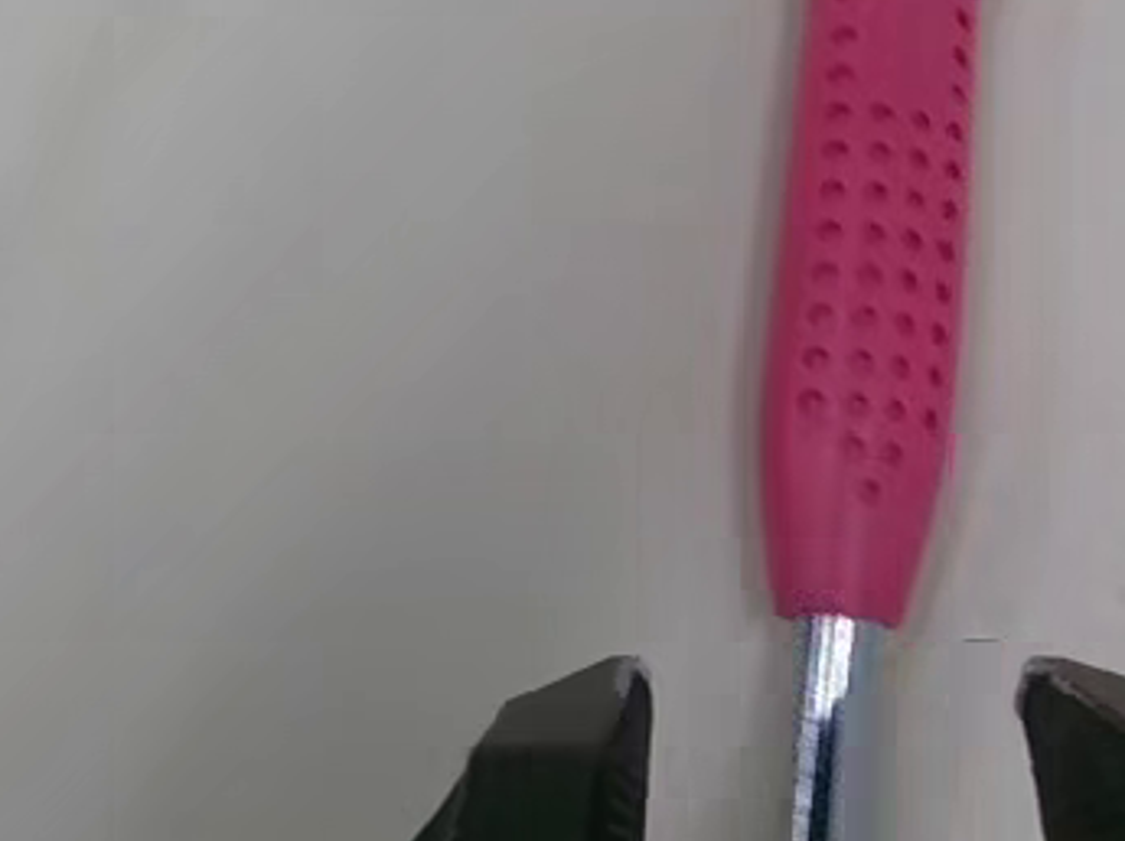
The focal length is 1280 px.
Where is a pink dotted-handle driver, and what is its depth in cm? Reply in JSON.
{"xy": [865, 327], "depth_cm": 13.4}
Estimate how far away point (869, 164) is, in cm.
13.5
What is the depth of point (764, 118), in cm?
14.5
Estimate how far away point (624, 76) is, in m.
0.144
